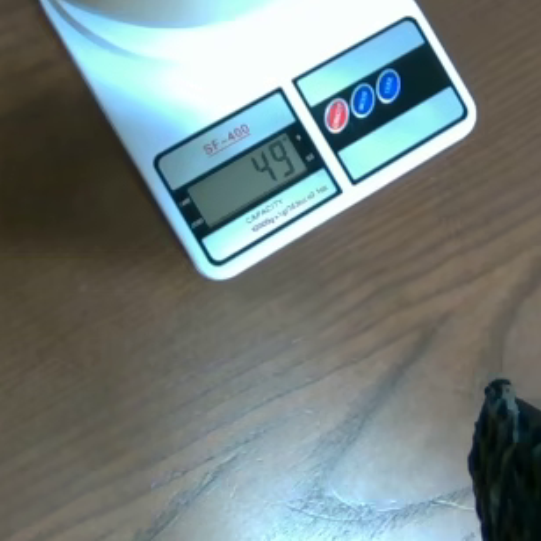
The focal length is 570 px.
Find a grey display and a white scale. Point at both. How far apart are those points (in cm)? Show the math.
Grey display: at (267, 169), depth ≈ 25.4 cm
White scale: at (280, 108), depth ≈ 25.6 cm
Difference across the image ≈ 2.9 cm
Depth difference = 25.6 − 25.4 = 0.2 cm
Distance = √(difference across the image² + depth difference²) = √(2.9² + 0.2²) = 2.9 cm
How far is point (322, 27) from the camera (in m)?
0.262
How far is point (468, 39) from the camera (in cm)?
29.0
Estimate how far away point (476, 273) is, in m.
0.267
